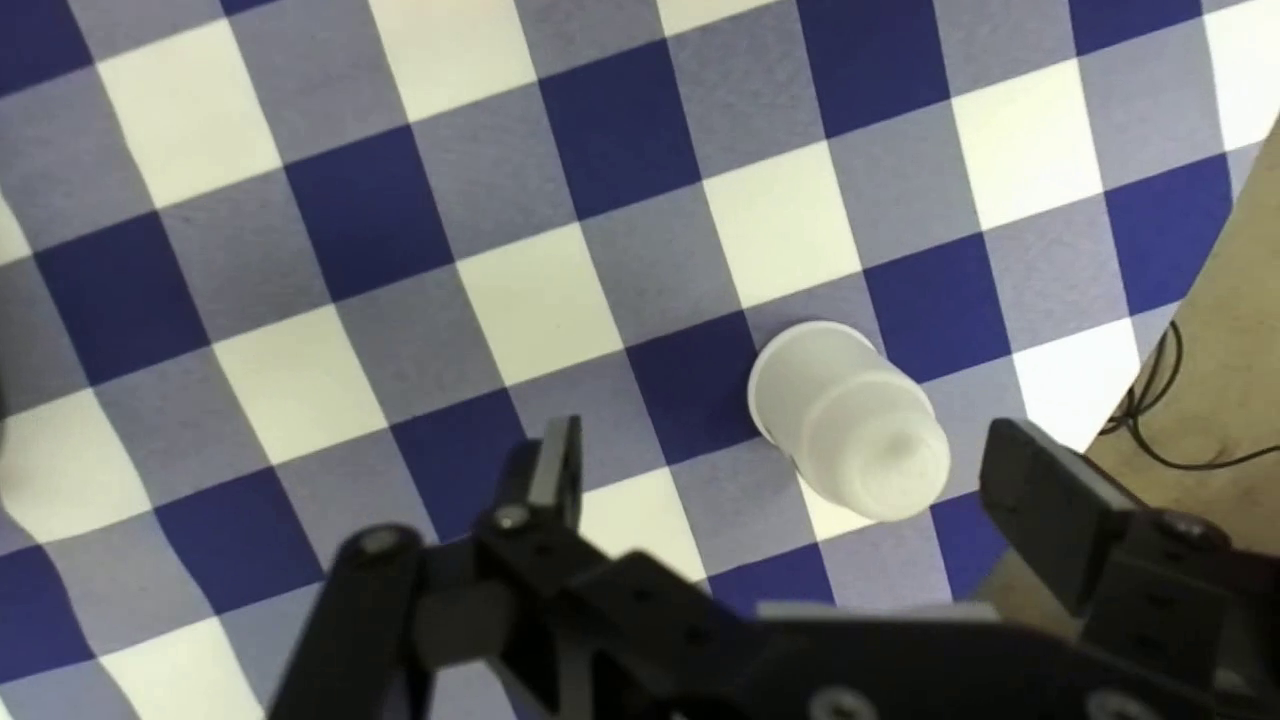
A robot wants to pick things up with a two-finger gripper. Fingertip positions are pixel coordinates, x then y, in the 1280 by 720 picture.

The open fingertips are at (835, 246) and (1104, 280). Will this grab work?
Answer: No

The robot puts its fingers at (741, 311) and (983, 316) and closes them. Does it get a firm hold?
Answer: No

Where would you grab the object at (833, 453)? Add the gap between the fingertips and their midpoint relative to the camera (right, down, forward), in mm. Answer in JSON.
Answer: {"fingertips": [[760, 333], [937, 512]], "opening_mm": 77, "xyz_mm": [60, 18, 209]}

